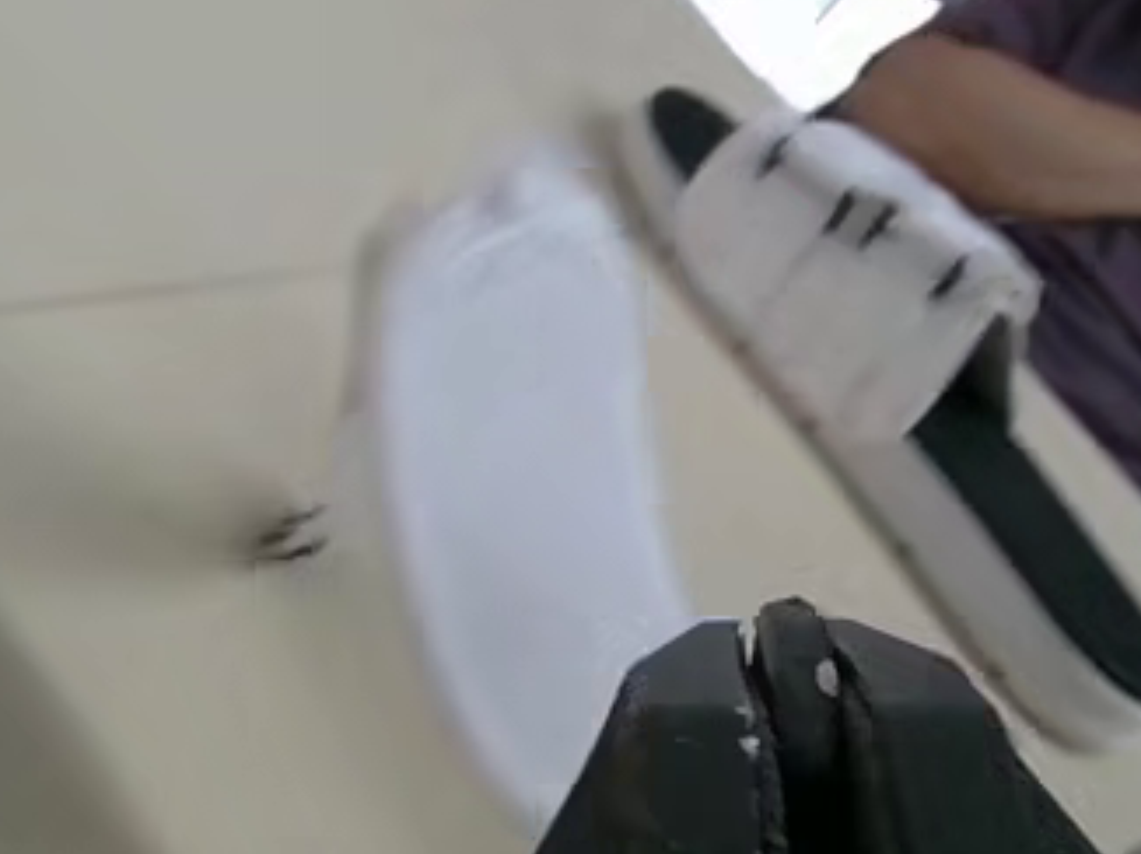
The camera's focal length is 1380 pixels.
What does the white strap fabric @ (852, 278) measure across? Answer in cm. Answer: 10.4
